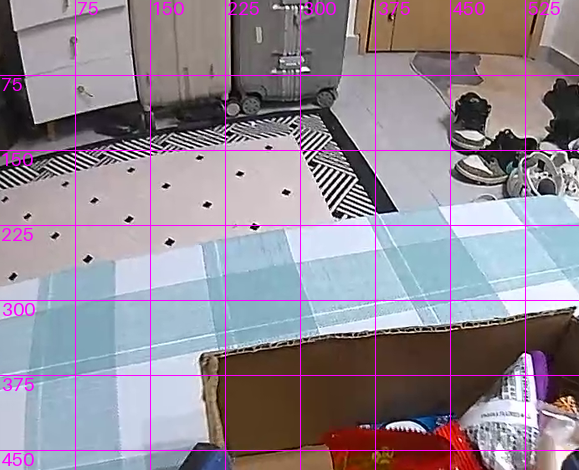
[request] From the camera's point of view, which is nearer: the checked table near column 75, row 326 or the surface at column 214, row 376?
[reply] the surface at column 214, row 376
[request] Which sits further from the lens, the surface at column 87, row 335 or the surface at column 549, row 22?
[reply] the surface at column 549, row 22
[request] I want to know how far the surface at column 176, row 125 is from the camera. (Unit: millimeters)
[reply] about 1903 mm
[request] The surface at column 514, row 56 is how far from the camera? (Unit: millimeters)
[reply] about 2722 mm
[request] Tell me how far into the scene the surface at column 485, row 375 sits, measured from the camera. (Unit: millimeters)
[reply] about 302 mm
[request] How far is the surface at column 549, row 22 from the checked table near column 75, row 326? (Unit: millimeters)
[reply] about 2987 mm
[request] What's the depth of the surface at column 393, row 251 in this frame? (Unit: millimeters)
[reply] about 507 mm
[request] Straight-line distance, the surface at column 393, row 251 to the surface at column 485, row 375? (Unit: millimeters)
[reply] about 218 mm
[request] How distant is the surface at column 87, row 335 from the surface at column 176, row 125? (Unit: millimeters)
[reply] about 1581 mm
